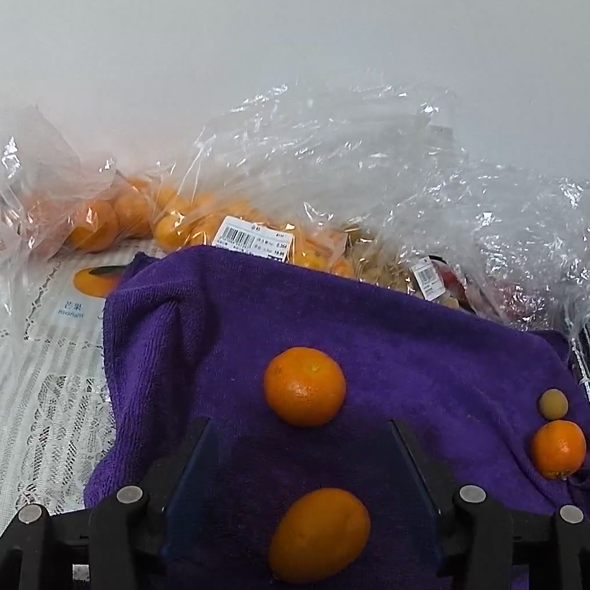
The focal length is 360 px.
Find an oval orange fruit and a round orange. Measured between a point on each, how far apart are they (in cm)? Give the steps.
Oval orange fruit: at (319, 535), depth ≈ 10.9 cm
Round orange: at (304, 385), depth ≈ 16.4 cm
Gap across the image ≈ 4.6 cm
Depth gap = 16.4 - 10.9 = 5.5 cm
Straight-line distance = √(gap across the image² + depth gap²) = √(4.6² + 5.5²) = 7.2 cm
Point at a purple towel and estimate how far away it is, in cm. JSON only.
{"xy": [412, 337], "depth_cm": 26.2}
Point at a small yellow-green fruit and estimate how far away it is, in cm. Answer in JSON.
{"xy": [552, 402], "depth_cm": 24.5}
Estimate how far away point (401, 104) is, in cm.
22.3
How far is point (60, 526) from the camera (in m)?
0.063
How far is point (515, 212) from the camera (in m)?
0.304
